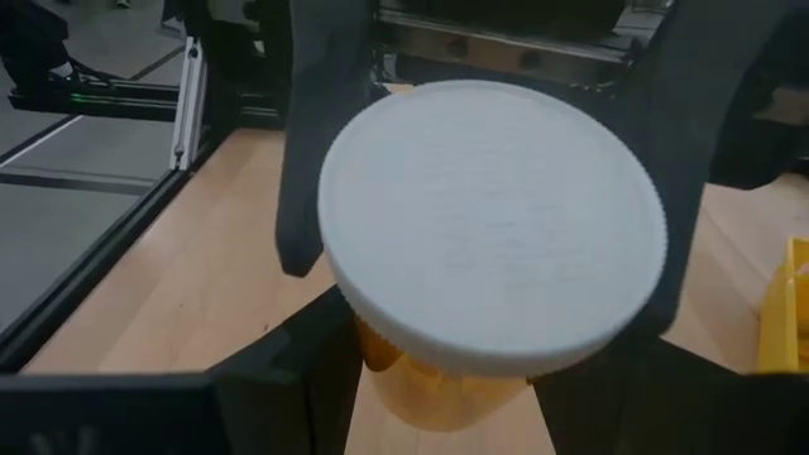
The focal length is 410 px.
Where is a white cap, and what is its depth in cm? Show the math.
Pixel: (489, 207)
Edges: (321, 228), (665, 228)
Span in pixels = 665 − 321 = 344 px
Actual span ≈ 4.4 cm
Depth = focal length × actual span ÷ span in pixels = 410 × 4.4 ÷ 344 = 5.2 cm
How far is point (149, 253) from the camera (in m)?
0.339
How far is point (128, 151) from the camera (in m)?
1.704
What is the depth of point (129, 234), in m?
0.350
